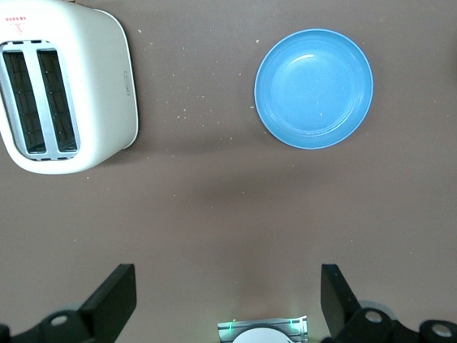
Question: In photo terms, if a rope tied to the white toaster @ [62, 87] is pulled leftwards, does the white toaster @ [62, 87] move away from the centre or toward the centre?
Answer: Away from the centre.

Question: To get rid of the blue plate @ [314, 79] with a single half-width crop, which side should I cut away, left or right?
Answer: Right.

